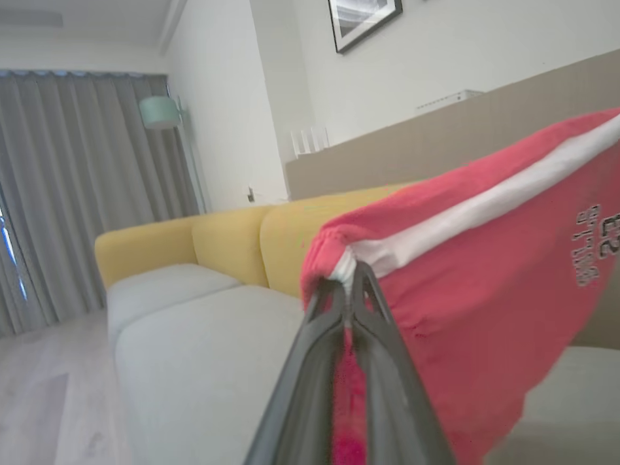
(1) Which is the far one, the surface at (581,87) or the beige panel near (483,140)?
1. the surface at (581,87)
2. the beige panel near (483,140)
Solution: 2
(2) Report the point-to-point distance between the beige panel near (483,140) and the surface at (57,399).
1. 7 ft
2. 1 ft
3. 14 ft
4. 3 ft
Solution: 1
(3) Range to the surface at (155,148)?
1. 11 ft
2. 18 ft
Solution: 1
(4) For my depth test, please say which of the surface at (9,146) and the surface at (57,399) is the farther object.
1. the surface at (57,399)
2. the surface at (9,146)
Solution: 2
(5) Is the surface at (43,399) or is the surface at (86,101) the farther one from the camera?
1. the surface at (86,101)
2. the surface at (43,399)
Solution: 1
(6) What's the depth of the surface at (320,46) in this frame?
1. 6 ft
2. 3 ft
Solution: 1
